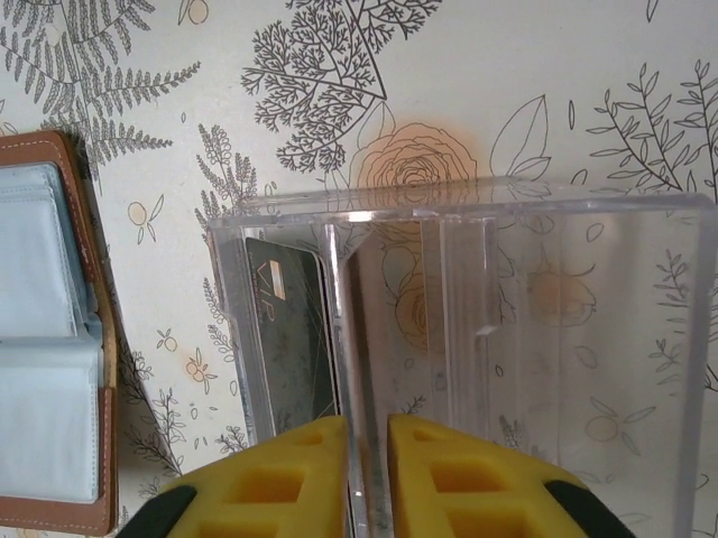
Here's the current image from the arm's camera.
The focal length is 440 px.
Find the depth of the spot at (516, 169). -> Looks like 5.1 in.
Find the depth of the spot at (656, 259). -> Looks like 5.0 in.
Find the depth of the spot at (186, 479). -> Looks like 2.6 in.
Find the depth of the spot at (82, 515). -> Looks like 6.8 in.
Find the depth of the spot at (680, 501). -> Looks like 5.6 in.
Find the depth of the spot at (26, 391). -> Looks like 7.1 in.
